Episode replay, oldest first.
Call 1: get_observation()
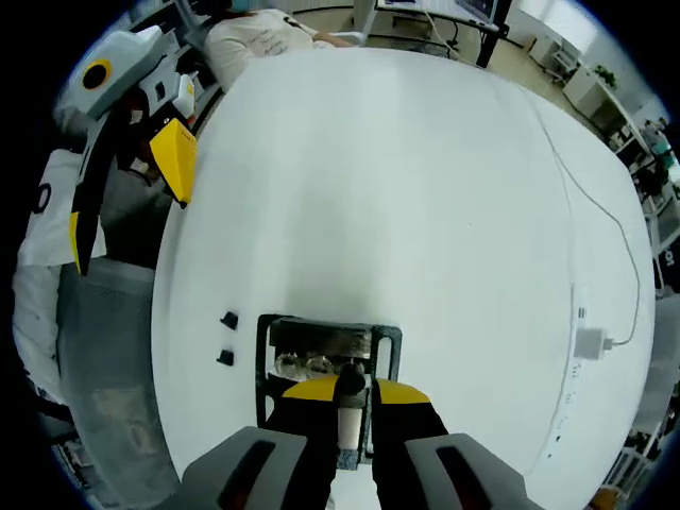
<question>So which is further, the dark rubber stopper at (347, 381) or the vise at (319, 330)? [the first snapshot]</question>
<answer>vise</answer>
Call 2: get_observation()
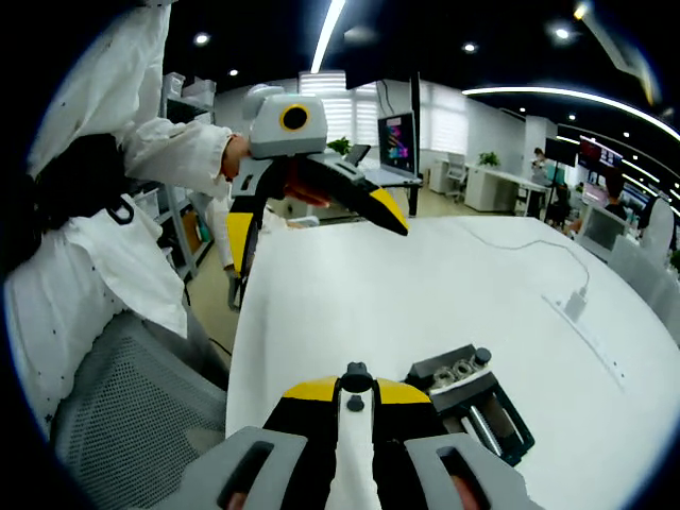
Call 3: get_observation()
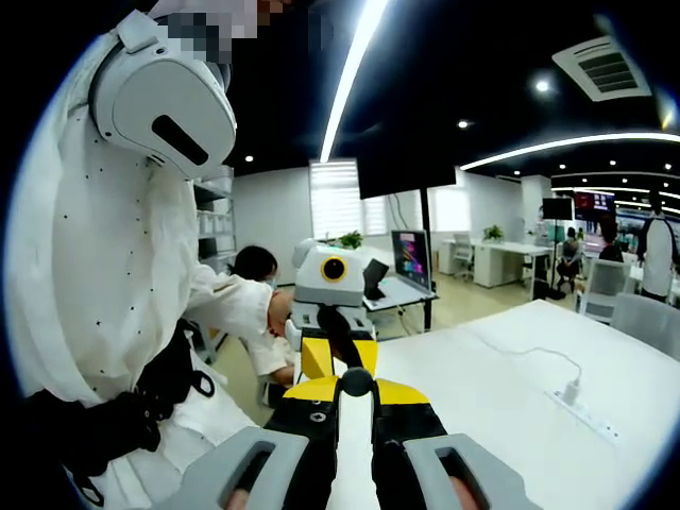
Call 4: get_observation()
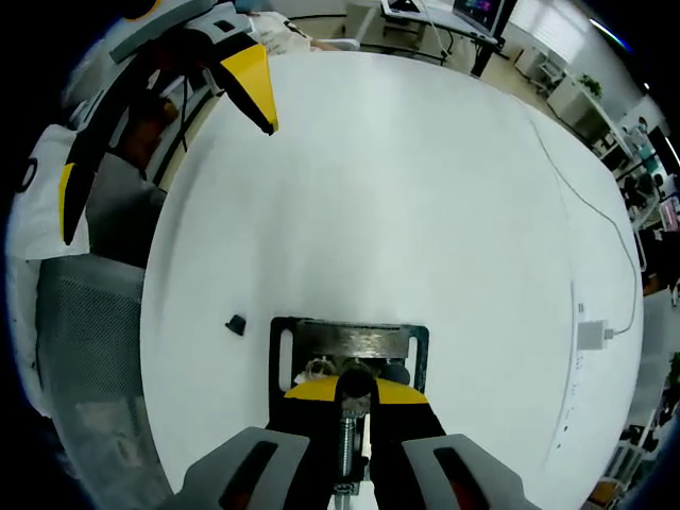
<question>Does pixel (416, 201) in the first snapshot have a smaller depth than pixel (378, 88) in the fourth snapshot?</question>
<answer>Yes.</answer>
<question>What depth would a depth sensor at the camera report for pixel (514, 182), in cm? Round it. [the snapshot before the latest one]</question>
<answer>481</answer>
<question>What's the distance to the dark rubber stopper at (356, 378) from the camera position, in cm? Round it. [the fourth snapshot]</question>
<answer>11</answer>
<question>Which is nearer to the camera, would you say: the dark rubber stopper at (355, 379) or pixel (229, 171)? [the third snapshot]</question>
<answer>dark rubber stopper at (355, 379)</answer>
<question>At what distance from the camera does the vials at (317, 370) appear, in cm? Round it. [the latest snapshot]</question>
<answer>14</answer>
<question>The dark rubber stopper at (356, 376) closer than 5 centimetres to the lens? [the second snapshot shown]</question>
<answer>No.</answer>
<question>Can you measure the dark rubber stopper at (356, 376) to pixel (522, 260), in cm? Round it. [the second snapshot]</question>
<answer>57</answer>
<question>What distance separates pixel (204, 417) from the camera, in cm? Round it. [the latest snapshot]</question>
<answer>16</answer>
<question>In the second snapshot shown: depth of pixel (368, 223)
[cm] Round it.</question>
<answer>65</answer>
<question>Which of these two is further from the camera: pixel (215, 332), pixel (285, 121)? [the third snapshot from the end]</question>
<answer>pixel (215, 332)</answer>
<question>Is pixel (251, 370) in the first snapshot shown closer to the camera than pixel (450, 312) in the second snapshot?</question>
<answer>Yes.</answer>
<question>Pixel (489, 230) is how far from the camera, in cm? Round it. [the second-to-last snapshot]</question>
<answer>365</answer>
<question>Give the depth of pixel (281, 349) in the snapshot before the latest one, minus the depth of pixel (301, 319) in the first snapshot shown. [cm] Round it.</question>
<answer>63</answer>
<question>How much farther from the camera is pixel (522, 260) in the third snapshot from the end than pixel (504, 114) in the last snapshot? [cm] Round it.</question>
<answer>19</answer>
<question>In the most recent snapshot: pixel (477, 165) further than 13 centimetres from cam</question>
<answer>Yes.</answer>
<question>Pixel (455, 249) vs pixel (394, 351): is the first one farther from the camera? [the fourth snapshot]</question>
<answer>Yes.</answer>
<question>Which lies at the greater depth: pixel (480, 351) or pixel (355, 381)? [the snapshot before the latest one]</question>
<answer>pixel (480, 351)</answer>
